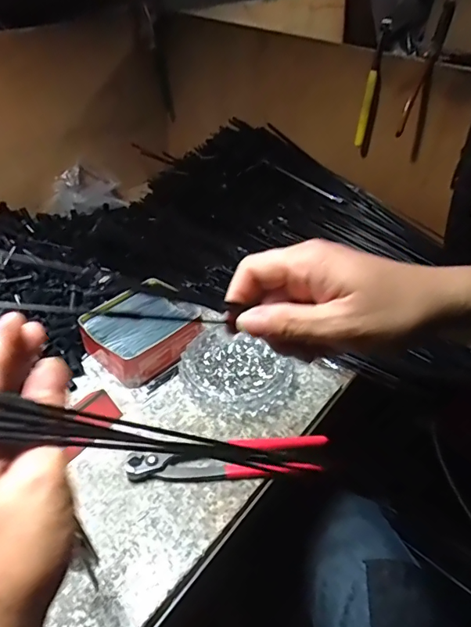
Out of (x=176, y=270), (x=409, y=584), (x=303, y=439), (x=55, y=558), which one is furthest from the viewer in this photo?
(x=176, y=270)

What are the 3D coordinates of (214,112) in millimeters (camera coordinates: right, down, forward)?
(-40, -385, 889)

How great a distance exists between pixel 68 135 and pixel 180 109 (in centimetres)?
24.1

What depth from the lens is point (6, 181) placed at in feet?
2.478

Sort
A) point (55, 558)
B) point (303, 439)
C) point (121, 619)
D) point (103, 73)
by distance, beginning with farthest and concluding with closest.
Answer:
point (103, 73) → point (303, 439) → point (121, 619) → point (55, 558)

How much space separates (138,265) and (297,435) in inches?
14.28

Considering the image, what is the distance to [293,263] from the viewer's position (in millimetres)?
252

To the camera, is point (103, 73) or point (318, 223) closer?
point (318, 223)

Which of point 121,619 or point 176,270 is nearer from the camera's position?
point 121,619

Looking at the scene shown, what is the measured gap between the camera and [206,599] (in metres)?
0.849

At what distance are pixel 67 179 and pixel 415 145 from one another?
1.898 feet

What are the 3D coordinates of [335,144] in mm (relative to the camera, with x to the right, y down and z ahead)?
(165, -281, 770)

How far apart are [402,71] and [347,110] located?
0.094m

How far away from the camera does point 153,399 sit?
0.523 metres

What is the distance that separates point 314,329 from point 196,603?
2.633 feet

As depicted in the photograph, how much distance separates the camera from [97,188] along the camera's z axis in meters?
0.874

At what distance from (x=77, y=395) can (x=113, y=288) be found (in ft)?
0.553

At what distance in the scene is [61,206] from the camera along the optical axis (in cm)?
82.9

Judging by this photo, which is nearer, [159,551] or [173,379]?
[159,551]

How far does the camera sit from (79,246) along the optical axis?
2.466 feet

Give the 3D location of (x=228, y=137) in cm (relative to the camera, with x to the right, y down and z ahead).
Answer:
(-1.4, -32.8, 86.9)

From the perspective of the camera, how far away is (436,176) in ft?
2.231

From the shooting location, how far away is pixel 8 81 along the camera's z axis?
27.48 inches
